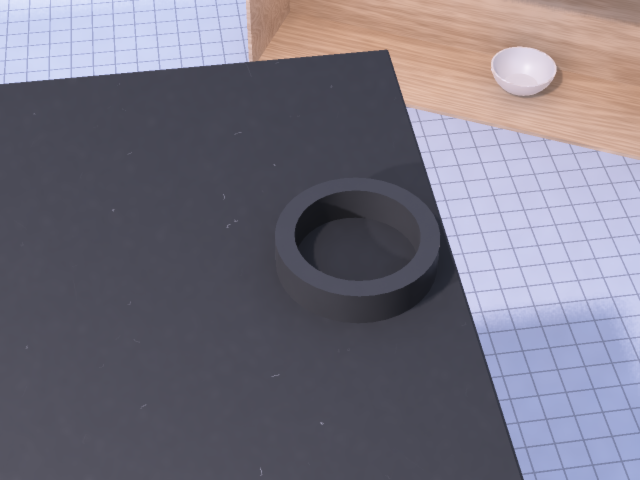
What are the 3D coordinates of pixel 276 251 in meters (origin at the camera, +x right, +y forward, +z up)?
(-0.026, 0.694, -0.007)

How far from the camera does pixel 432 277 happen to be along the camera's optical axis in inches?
27.31

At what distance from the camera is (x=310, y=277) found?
673mm

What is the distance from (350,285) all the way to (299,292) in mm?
33

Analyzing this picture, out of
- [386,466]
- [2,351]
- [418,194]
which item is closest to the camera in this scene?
[386,466]

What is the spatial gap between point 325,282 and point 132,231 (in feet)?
0.458

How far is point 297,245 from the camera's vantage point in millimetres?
719

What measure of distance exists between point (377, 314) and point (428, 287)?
0.039 metres

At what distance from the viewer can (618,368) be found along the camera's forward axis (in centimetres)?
153.2

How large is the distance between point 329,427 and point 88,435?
130mm

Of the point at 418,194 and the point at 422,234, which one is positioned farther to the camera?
the point at 418,194

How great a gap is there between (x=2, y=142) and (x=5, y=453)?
0.837 feet

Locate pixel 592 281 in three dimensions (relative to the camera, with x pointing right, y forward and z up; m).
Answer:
(0.385, 1.639, -0.059)

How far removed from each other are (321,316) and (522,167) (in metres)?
1.174

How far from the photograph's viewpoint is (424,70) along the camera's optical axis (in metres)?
1.962

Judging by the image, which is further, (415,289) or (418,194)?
(418,194)

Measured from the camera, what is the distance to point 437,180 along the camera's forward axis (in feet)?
5.850

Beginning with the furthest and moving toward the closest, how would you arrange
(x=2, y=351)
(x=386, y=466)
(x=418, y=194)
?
(x=418, y=194), (x=2, y=351), (x=386, y=466)

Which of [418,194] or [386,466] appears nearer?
[386,466]

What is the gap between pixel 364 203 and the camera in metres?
0.731

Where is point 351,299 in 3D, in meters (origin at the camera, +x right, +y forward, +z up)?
(0.018, 0.665, -0.034)

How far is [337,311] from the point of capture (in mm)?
675

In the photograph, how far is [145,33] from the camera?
204.4cm
